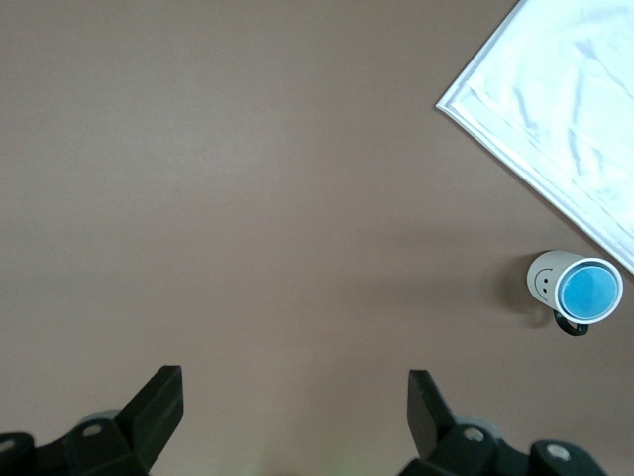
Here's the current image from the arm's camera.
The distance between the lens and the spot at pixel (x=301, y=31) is 54.6 cm.
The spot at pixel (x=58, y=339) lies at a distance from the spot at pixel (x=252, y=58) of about 53.4 cm.
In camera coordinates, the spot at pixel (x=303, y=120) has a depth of 56.4 cm.
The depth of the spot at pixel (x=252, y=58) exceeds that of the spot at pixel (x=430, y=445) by 43.3 cm.
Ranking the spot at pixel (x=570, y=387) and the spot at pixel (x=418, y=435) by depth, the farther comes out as the spot at pixel (x=570, y=387).
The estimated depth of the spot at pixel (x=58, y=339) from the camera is 61.2 cm.
